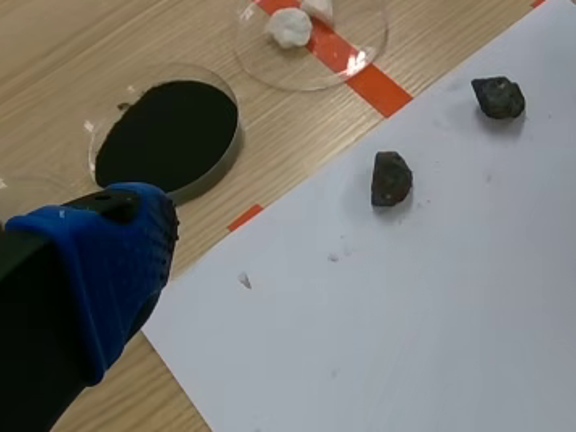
Prompt: Tell me the distance between point [52, 81] and point [160, 319]. In centimetres, please.
Response: 17.5

Prompt: Next, the distance between point [450, 236] and point [267, 257]. In centimetres, please.
Response: 8.8

Prompt: Estimate how far from the lens point [267, 257] is. In centimetres, please.
Response: 30.9

Prompt: How far off is point [349, 142] from whoever took this picture, in centimetres?
Response: 33.3

Prompt: Tell me whether point [52, 81] is closer to the camera than point [160, 319]. Yes or no?
Response: No.

Prompt: Checking: how far is point [128, 429] from point [349, 142], in centimetres?
Response: 17.3

Prompt: depth from camera for point [450, 236]
In centimetres, please.
Response: 29.6

Prompt: I'd like the distance from the camera to point [128, 429]. In centimetres, please.
Response: 28.2

